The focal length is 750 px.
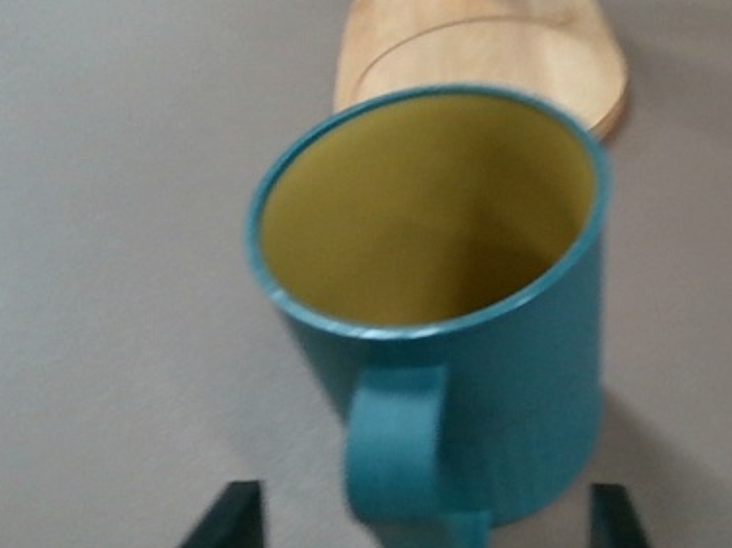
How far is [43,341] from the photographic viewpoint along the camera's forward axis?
12.15 inches

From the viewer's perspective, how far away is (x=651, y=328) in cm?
24.3

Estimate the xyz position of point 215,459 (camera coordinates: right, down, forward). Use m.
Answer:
(-0.047, 0.060, 0.251)

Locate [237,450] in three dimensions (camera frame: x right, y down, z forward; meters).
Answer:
(-0.041, 0.057, 0.251)

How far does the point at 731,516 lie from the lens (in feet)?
0.637

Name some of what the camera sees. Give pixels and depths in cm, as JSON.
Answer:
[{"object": "handle", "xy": [419, 492], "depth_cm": 14.0}]

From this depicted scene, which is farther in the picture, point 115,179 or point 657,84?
point 115,179

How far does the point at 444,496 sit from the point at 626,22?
0.312 metres

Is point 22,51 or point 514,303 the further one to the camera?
point 22,51

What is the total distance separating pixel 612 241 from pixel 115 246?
0.210m

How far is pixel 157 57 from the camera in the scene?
45.7 cm

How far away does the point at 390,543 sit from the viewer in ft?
0.518

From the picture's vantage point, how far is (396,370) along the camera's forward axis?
0.148 m

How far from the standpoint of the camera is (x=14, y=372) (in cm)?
30.0

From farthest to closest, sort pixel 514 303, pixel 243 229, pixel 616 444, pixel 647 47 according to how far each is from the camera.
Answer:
pixel 647 47 → pixel 243 229 → pixel 616 444 → pixel 514 303

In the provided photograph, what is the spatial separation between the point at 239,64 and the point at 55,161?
109 millimetres

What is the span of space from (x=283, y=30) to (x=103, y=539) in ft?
1.009

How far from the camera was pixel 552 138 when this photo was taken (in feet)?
0.597
